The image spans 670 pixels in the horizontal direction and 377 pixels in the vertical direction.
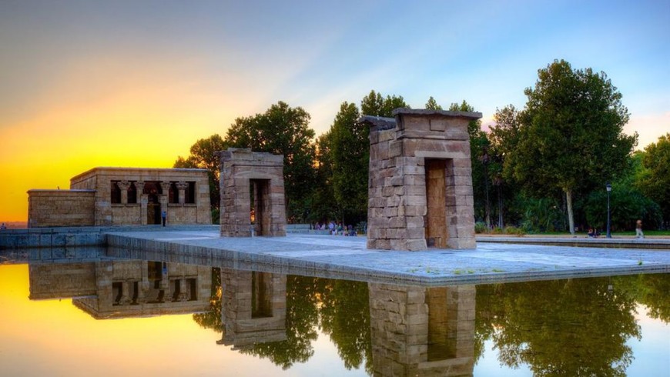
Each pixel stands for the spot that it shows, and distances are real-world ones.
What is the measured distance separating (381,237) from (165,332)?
39.7ft

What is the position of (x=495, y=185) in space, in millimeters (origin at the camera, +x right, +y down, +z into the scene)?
(15056, -253, 58719)

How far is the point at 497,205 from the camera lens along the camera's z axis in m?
62.5

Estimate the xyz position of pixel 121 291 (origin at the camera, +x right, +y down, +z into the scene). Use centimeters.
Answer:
(-407, 196, 1193)

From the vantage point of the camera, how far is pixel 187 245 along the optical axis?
2258 centimetres

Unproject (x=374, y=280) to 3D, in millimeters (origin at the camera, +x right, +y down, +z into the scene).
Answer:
(741, 1719, 11695)

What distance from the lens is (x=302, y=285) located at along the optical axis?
38.1 feet

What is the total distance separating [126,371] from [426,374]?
2.51 m

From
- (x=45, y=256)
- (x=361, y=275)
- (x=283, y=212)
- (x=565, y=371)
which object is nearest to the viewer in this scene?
(x=565, y=371)

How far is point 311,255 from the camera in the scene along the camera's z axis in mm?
16297

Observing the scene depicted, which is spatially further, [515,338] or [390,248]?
[390,248]

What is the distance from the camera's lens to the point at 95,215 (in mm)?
47125

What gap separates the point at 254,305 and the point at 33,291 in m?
5.94

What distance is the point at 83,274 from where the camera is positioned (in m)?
16.2

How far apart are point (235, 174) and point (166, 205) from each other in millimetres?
21359

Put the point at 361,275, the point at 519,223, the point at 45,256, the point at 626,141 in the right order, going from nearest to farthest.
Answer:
the point at 361,275 < the point at 45,256 < the point at 626,141 < the point at 519,223

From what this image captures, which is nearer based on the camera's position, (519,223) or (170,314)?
(170,314)

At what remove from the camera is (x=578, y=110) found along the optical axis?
41.2 meters

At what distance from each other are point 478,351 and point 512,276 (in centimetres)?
604

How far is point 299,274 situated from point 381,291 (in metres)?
3.93

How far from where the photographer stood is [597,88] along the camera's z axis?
41.0m

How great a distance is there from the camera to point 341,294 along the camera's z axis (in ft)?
33.2

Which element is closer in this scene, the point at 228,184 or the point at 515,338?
the point at 515,338
